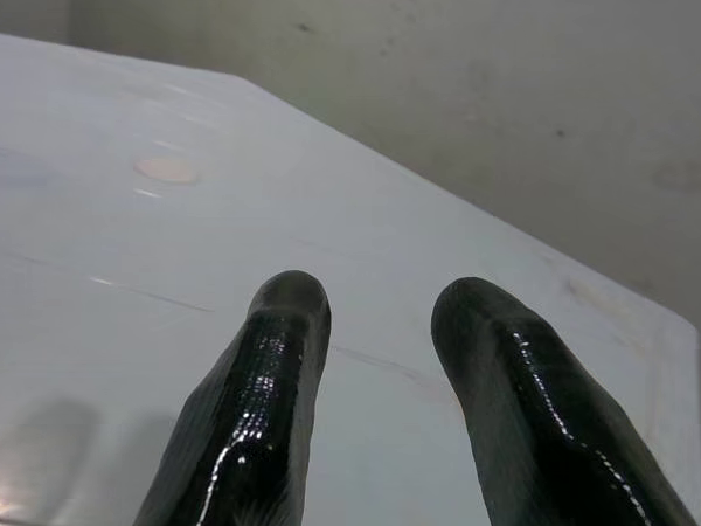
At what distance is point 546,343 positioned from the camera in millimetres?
72

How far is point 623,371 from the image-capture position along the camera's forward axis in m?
0.359

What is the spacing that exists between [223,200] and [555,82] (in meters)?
0.689

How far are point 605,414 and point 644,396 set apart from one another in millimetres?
332

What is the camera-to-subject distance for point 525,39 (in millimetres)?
823

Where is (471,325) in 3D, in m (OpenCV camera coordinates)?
(0.022, 0.011, 0.086)

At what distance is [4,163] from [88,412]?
0.245 metres

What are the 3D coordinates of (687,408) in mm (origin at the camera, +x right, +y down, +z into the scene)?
(240, 104, 340)

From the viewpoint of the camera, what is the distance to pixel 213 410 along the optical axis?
0.060 m

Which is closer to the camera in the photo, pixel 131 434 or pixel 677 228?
pixel 131 434

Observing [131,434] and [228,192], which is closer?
[131,434]

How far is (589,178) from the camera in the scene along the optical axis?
0.846 meters

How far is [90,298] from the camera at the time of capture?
0.238 metres

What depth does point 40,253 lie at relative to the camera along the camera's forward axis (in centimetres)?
25.7

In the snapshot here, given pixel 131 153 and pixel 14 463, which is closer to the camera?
pixel 14 463

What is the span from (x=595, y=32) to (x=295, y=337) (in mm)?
959

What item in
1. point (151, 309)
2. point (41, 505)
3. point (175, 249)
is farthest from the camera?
point (175, 249)

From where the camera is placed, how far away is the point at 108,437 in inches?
6.88

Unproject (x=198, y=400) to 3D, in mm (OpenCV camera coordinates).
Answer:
(-21, 19, 65)

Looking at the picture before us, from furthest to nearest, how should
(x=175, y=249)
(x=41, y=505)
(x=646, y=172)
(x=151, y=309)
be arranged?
(x=646, y=172) > (x=175, y=249) > (x=151, y=309) > (x=41, y=505)

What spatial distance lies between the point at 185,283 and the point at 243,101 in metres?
0.545

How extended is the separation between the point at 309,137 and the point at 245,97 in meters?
0.146

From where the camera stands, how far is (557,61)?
2.701 ft
